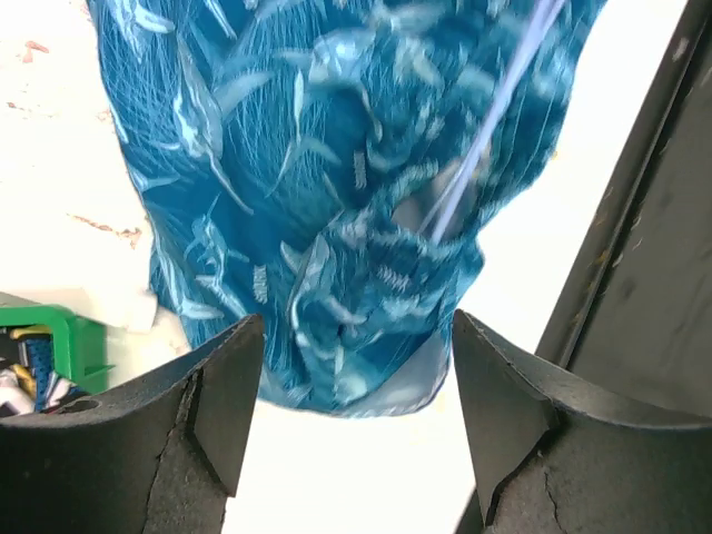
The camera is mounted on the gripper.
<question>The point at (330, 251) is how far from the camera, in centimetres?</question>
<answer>About 27.7 centimetres.</answer>
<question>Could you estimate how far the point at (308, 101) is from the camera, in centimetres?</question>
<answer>About 29.9 centimetres.</answer>
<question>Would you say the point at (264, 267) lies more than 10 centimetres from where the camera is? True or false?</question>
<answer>True.</answer>
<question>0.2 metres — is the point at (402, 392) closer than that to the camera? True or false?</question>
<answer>False.</answer>
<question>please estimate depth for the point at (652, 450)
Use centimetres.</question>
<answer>About 4.7 centimetres.</answer>
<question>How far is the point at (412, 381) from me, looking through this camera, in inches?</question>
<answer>About 10.6 inches.</answer>
